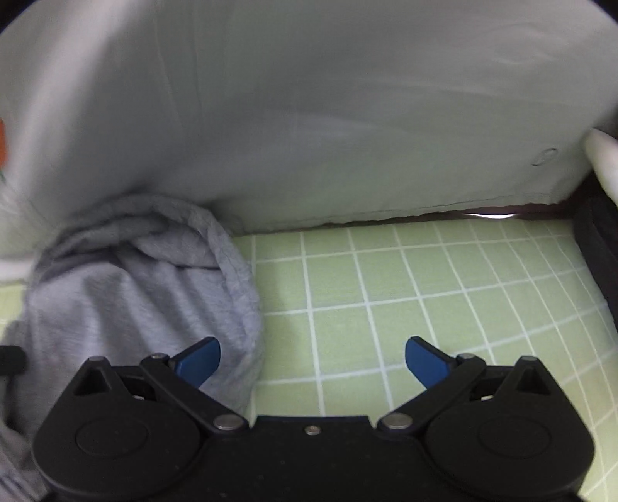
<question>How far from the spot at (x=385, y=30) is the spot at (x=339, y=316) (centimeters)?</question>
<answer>16.9 cm</answer>
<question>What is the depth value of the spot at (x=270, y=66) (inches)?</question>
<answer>4.6 in</answer>
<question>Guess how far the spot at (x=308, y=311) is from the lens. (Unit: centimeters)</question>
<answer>18.4 cm</answer>
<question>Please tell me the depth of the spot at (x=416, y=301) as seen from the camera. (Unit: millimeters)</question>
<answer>188 mm</answer>
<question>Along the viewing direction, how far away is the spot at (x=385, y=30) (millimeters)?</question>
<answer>101 mm</answer>
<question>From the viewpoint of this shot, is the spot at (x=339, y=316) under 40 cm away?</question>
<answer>Yes</answer>
